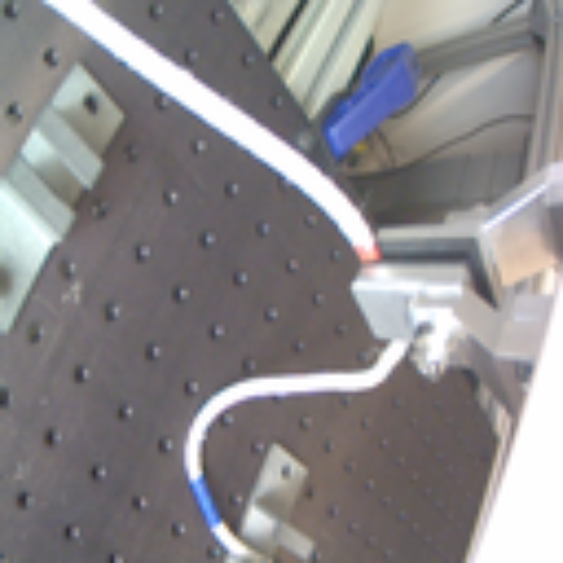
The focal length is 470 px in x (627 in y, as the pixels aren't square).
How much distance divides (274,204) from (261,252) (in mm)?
22

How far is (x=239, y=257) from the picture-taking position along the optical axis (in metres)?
0.243

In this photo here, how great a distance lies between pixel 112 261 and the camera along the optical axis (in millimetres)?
201

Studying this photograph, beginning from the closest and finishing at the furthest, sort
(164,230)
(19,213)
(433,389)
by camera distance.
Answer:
1. (19,213)
2. (164,230)
3. (433,389)

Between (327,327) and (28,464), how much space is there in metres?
0.177

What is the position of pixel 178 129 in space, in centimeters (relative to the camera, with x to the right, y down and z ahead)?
(-4.9, -5.7, 21.9)

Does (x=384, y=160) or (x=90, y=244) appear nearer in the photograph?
(x=90, y=244)

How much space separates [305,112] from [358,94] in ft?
0.117

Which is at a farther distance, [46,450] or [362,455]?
[362,455]

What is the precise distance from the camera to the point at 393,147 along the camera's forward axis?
51.36 inches

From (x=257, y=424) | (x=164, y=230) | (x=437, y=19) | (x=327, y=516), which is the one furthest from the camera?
(x=437, y=19)

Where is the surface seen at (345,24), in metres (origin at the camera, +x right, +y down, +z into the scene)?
(0.048, -0.140, 0.314)

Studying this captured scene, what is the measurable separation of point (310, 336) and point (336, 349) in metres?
0.024

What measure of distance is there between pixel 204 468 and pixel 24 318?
10.7 centimetres

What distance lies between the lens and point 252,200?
247 millimetres

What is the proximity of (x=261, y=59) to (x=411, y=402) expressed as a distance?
0.214 metres

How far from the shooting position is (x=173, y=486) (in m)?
0.221

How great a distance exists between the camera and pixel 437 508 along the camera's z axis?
37.1cm

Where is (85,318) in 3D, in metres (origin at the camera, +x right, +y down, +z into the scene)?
(-0.085, 0.011, 0.194)

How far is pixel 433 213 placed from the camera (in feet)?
3.526

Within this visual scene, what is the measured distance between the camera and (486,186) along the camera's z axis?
3.317ft

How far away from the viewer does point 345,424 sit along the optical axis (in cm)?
29.5
